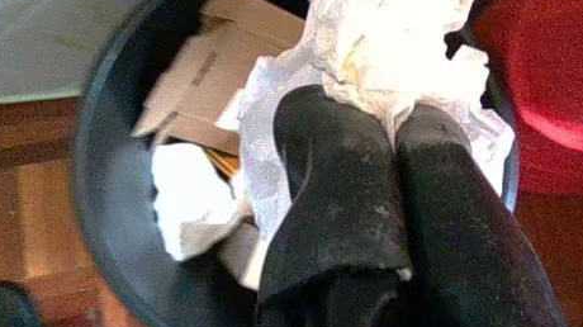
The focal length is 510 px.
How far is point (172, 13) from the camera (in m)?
0.354
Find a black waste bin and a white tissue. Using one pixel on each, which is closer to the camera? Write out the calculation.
Black waste bin: at (112, 162), depth ≈ 35.5 cm
White tissue: at (197, 205), depth ≈ 43.0 cm
Depths: 35.5 < 43.0
Answer: black waste bin
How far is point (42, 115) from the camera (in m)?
0.608
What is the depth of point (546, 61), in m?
0.368
